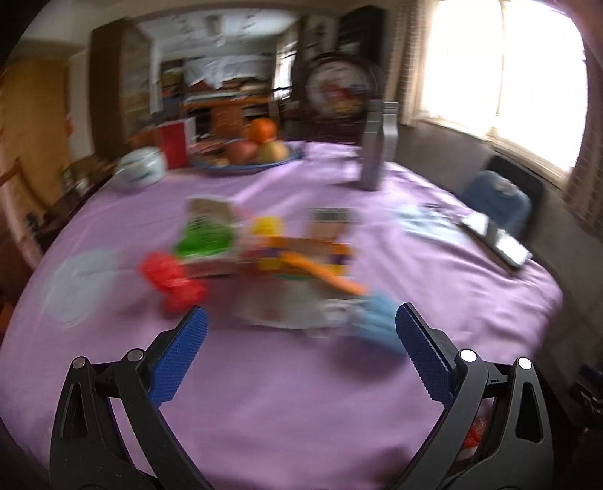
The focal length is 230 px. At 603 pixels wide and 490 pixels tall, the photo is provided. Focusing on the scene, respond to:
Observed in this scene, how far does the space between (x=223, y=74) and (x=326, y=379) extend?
17.920 feet

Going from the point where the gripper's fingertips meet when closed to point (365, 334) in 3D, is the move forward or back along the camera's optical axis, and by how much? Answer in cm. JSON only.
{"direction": "forward", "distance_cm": 5.3}

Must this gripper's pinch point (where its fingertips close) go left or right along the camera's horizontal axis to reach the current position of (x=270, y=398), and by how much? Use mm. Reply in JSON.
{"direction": "left", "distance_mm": 24}

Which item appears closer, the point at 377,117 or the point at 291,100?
the point at 377,117

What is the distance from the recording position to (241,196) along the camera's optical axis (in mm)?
426

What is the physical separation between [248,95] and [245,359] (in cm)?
544.7

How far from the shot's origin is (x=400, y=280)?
268 millimetres

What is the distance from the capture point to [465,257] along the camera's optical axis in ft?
1.027

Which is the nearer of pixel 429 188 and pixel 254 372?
pixel 254 372

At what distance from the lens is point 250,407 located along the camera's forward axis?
0.452ft

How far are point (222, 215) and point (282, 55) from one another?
4.528 metres

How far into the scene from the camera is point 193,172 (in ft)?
1.811

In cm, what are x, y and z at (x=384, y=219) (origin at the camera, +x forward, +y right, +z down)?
(39.4, 14.6, -3.7)

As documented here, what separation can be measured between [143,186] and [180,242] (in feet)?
1.066

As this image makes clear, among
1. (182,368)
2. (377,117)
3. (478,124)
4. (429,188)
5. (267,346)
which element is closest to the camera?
(182,368)

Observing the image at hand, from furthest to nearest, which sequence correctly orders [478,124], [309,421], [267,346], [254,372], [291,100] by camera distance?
[291,100] → [478,124] → [267,346] → [254,372] → [309,421]

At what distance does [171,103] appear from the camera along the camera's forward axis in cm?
378.2

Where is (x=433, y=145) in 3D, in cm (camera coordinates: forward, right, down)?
(124.0, 85.3, -62.0)

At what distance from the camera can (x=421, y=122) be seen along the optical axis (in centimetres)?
127.6

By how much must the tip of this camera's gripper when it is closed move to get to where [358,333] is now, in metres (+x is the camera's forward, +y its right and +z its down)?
(0.056, 0.049, 0.045)

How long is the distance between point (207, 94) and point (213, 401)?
5417mm

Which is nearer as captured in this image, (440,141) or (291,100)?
(440,141)

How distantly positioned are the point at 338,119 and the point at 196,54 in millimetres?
4979

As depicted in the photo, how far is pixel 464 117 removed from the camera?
952mm

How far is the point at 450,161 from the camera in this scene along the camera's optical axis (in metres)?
1.150

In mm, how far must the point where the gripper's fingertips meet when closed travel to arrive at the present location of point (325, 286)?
91

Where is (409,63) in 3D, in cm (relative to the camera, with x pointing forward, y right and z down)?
(103.0, 67.5, -112.4)
